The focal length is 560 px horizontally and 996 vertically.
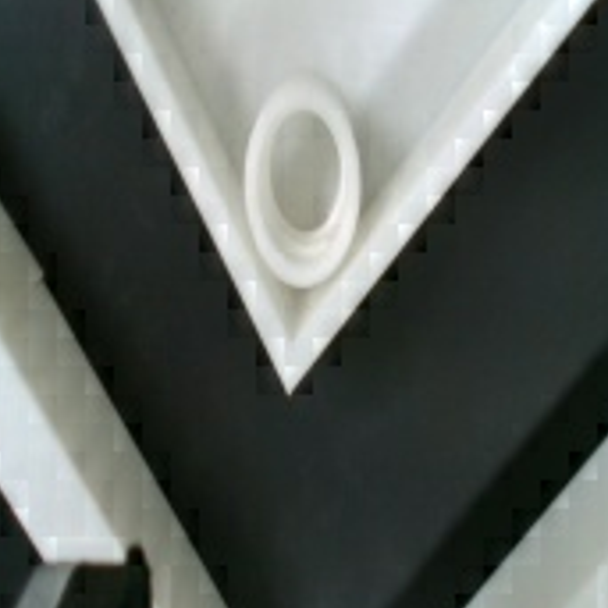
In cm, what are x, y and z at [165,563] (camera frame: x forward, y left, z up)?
(19.2, 4.6, -4.9)

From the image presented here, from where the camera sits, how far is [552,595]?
0.179 m

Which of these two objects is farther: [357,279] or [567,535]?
[567,535]

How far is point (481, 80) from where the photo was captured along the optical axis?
15.9cm

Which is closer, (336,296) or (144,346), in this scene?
(336,296)

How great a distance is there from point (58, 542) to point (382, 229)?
0.367 ft

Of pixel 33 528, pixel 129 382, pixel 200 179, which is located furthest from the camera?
pixel 129 382

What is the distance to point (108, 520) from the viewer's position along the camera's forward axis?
0.584 ft

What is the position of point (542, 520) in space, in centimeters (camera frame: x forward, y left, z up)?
(19.8, -8.6, -4.4)

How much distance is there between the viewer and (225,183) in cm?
16.5

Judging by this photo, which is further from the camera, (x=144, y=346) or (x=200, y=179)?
(x=144, y=346)

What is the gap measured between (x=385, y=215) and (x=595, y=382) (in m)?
0.091

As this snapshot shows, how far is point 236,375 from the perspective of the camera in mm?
197

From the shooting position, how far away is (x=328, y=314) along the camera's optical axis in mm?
160

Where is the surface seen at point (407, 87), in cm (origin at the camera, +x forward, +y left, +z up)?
(17.4, -3.2, 3.8)

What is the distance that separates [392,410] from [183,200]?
0.082 metres

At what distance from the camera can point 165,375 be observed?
0.198 meters

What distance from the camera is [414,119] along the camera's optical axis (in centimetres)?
17.6

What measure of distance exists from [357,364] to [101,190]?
90mm

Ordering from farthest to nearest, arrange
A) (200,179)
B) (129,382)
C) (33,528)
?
(129,382) → (33,528) → (200,179)

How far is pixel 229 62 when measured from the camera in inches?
6.90

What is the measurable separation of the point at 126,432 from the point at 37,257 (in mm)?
43

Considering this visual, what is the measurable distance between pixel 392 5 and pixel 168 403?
10.6 centimetres
